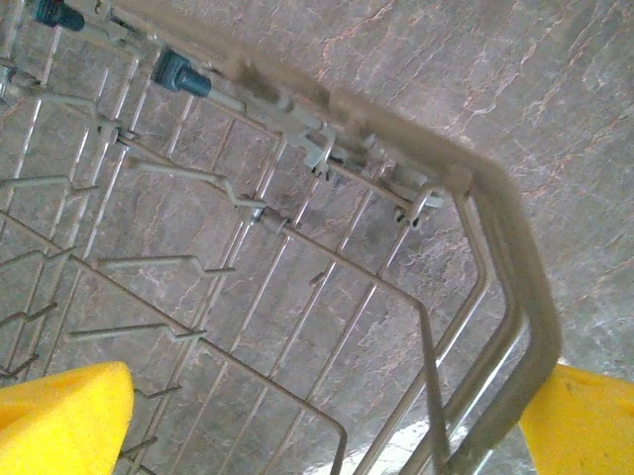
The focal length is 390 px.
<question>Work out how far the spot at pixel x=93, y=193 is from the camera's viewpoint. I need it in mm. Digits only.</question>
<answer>285</answer>
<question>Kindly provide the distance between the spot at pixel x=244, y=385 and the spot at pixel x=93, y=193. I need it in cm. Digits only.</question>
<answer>17.9</answer>
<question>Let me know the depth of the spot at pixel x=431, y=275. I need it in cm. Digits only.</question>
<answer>23.6</answer>
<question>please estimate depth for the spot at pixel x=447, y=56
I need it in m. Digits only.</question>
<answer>0.220</answer>
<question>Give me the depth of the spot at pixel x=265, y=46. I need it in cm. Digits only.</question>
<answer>24.3</answer>
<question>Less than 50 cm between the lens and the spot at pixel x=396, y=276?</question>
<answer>Yes</answer>
